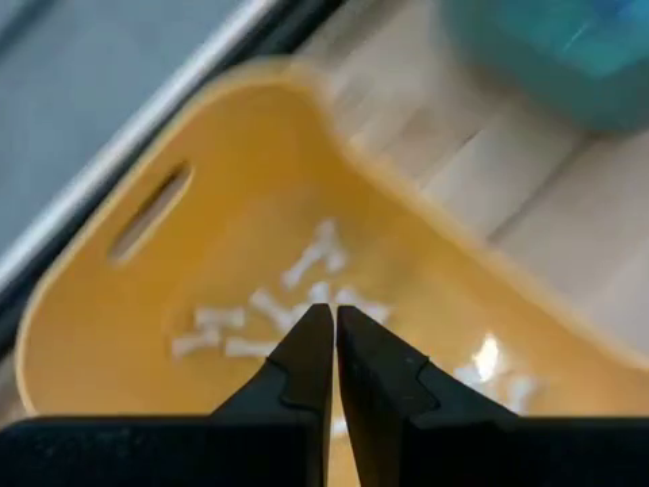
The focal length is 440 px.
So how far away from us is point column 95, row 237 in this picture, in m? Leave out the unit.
0.144
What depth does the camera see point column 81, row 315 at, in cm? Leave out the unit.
15.5
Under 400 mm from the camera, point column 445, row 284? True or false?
true
